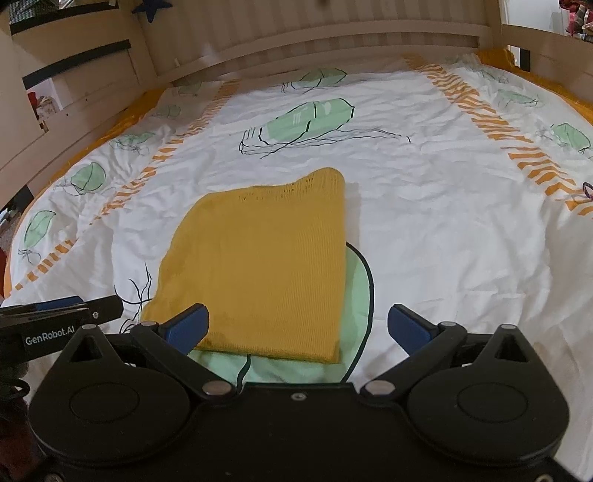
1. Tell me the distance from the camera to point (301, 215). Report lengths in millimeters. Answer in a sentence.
I'd estimate 300 mm.
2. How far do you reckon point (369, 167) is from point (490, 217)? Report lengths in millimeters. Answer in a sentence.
I get 195 mm.
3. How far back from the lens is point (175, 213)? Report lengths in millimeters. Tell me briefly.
About 439 mm from the camera.
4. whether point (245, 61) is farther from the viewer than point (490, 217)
yes
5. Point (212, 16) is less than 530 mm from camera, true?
no
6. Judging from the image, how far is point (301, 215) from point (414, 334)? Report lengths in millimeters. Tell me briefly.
Looks like 216 mm.
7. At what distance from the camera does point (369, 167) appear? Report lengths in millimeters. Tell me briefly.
Around 395 mm.
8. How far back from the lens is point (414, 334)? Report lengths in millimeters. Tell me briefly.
Roughly 99 mm from the viewpoint.
